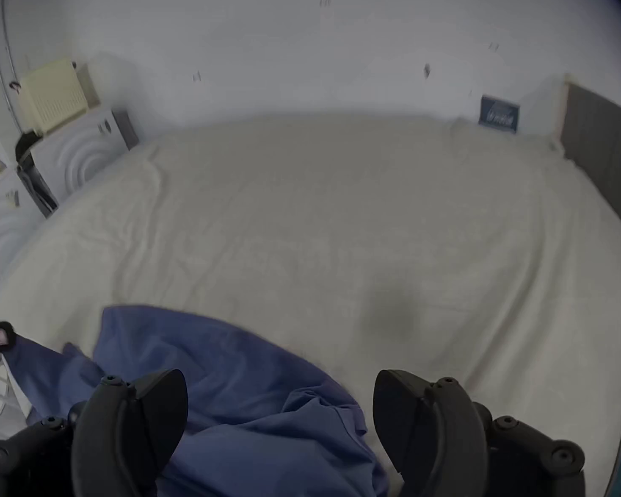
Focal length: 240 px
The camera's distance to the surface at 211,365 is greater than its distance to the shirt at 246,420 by 3.9 cm.
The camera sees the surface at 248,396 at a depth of 17.7 cm.
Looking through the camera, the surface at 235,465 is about 12.3 cm away.
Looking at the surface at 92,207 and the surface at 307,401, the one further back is the surface at 92,207.
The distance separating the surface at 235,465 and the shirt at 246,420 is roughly 4.1 cm.
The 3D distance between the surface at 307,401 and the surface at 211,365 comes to 10.0 cm.
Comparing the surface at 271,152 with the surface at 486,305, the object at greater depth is the surface at 271,152.
